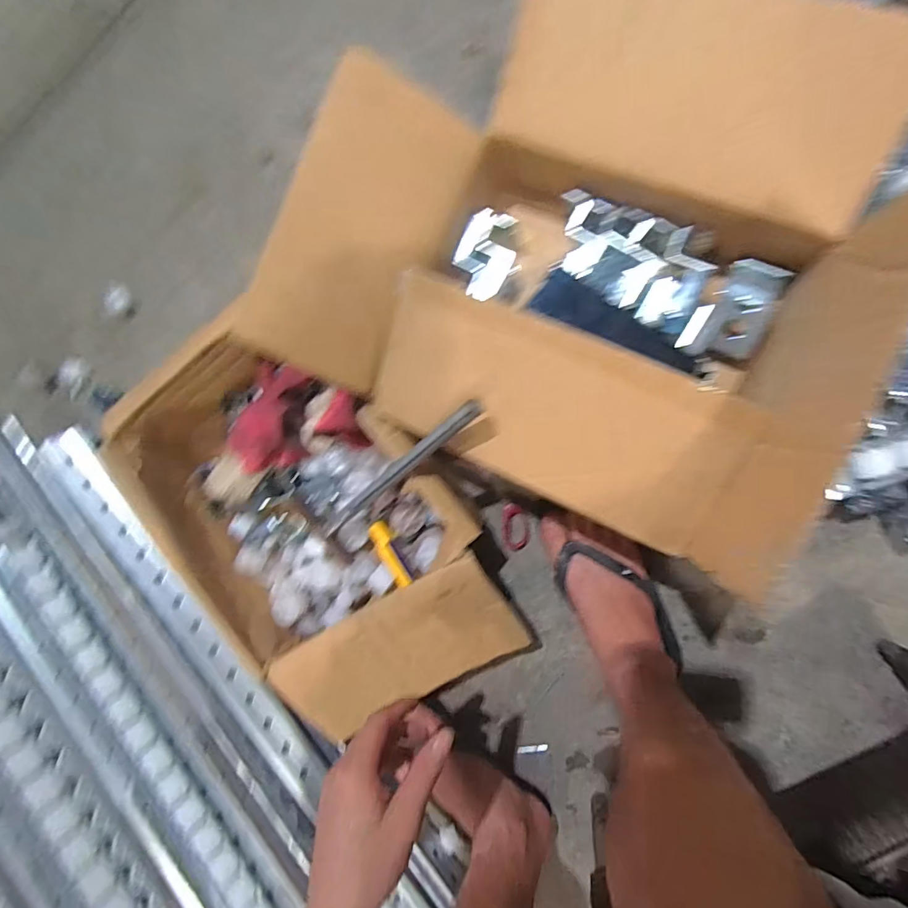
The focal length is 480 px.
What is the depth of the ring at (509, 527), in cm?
57.7
